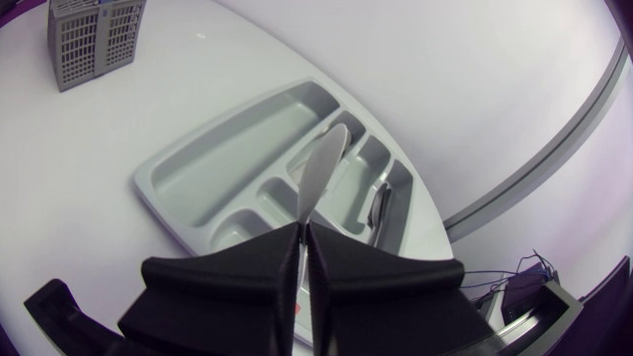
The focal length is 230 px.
**Question:** Verify: point column 128, row 82 has smaller depth from the camera than point column 411, row 133.
[A] Yes [B] No
**Answer:** A

**Question:** What's the range from the camera to point column 492, row 173?
[A] 292 cm [B] 634 cm [C] 134 cm [D] 62 cm
**Answer:** D

**Question:** Find the distance between point column 443, row 73 and the camera.
[A] 111 cm [B] 52 cm [C] 24 cm
**Answer:** B

**Question:** How far into the scene is point column 318, row 37, counting from the camera?
[A] 100 cm [B] 58 cm [C] 173 cm [D] 300 cm
**Answer:** B

**Question:** Point column 445, row 15 and point column 184, row 112: which of them is farther from the lens?
[A] point column 445, row 15 [B] point column 184, row 112
**Answer:** A

